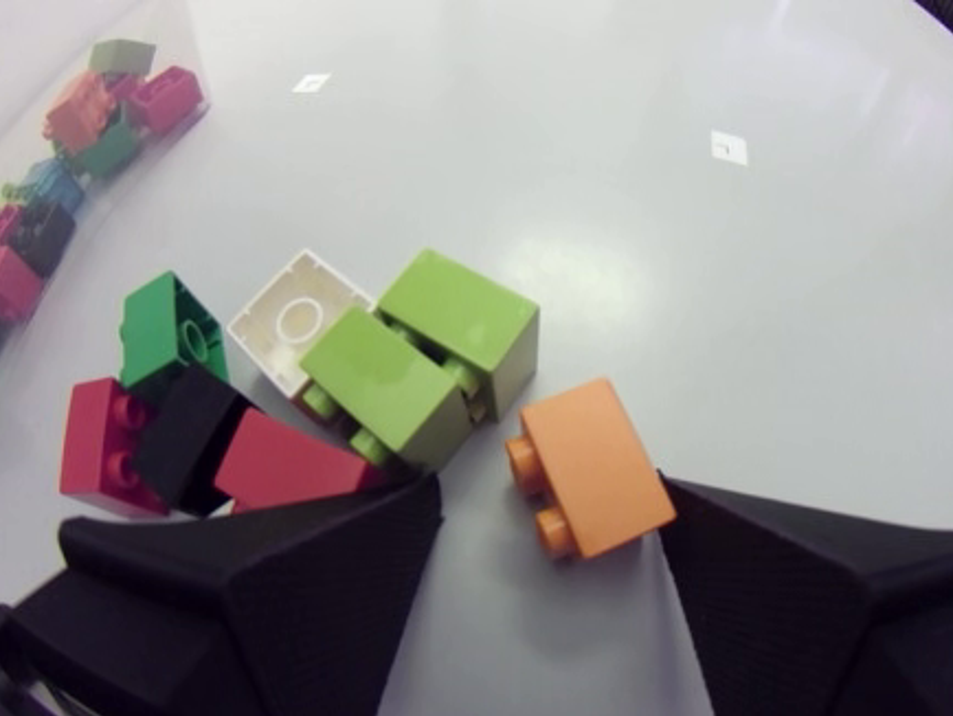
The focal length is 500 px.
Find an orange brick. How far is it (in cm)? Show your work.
Position in the image: (596, 460)
Edge pixels: (550, 398), (617, 546)
Size in pixels = sqrt((617 - 550)^2 + (546 - 398)^2) = 162 px
Actual size: about 3.2 cm
Distance = focal length * actual size / size in pixels = 500 * 3.2 / 162 = 9.9 cm
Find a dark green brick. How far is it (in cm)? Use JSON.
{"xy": [172, 330], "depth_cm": 10.0}
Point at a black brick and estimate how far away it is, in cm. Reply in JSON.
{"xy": [194, 418], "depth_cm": 9.0}
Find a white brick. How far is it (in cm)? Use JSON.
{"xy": [293, 297], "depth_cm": 11.6}
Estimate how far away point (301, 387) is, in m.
0.105
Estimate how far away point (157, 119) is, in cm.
16.5
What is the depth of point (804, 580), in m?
0.051
